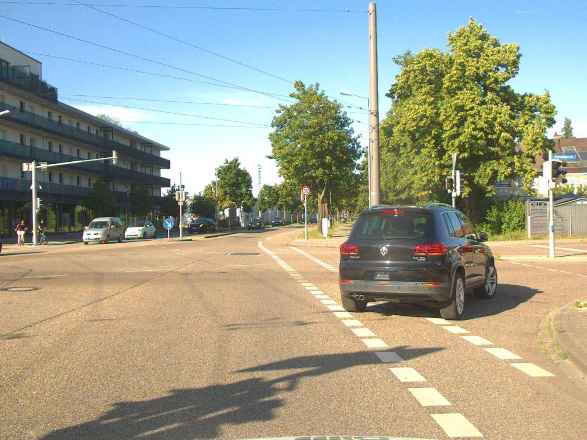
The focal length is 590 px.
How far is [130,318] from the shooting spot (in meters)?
8.80

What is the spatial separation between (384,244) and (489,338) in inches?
73.0

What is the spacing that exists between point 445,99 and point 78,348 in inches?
1108

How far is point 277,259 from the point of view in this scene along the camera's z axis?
20.3 metres

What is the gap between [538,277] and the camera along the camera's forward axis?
13892 mm

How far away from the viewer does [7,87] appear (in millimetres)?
50306

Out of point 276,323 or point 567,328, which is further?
point 276,323

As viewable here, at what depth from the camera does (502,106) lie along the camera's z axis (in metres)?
31.0

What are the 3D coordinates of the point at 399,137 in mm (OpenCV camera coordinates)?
(5918, -4382, 32944)

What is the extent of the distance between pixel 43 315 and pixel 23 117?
51668 mm

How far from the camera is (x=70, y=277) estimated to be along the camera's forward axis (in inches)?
575

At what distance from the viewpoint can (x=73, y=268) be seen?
16.7 m

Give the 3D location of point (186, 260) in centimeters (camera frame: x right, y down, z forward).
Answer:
(-353, 128, 1973)

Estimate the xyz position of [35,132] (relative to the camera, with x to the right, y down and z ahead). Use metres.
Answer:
(-24.03, -7.78, 55.97)

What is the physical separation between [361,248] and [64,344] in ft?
13.2

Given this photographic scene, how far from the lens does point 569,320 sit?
784 cm

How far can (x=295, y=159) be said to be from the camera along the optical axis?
160ft

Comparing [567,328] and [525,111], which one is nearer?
[567,328]

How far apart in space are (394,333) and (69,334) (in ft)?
13.8

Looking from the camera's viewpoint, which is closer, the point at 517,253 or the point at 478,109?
the point at 517,253

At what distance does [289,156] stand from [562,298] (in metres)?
39.0

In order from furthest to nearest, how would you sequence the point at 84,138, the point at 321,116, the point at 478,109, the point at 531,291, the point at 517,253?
the point at 84,138, the point at 321,116, the point at 478,109, the point at 517,253, the point at 531,291

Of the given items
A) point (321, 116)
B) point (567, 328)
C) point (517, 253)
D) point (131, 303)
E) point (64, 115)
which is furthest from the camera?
point (64, 115)
